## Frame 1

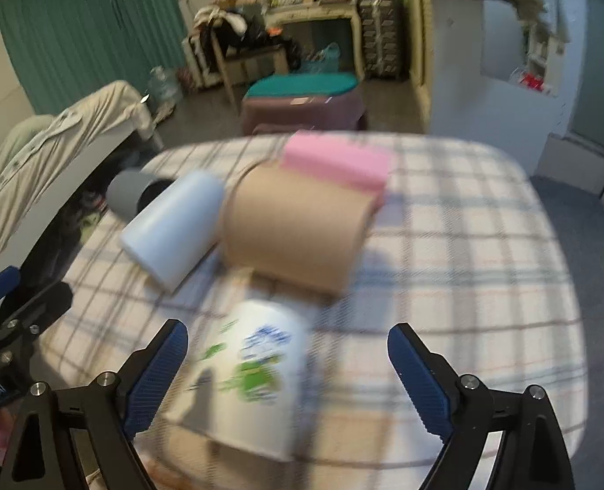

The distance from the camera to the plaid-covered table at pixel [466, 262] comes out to two hundred three millimetres.
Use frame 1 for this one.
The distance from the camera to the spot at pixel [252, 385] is one hundred fifteen millimetres.
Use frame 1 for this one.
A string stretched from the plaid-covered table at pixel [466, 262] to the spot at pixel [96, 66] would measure three thousand seven hundred thirteen millimetres.
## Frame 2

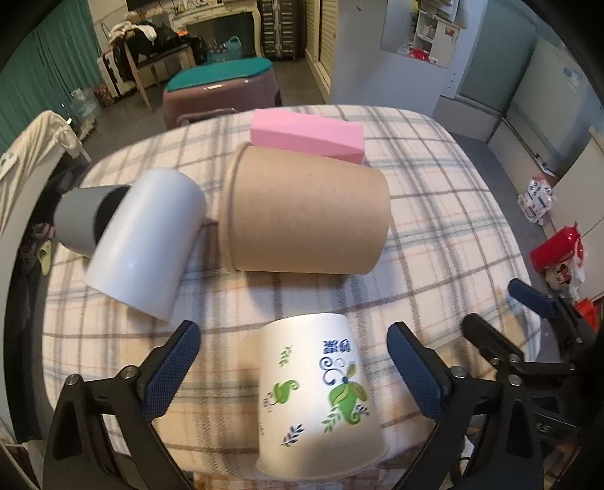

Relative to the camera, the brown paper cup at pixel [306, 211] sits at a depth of one hundred fourteen millimetres.
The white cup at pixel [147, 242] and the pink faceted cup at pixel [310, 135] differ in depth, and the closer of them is the white cup.
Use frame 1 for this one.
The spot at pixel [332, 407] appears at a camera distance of one hundred fifty-two millimetres.
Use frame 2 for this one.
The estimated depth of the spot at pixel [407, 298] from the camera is one hundred sixty-five millimetres.
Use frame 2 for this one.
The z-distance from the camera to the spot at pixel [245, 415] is one hundred thirty-three millimetres.
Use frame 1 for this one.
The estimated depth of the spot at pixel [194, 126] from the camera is one thousand seven hundred eighty-three millimetres.
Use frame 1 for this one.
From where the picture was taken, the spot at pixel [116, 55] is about two thousand one hundred fifty-two millimetres away.
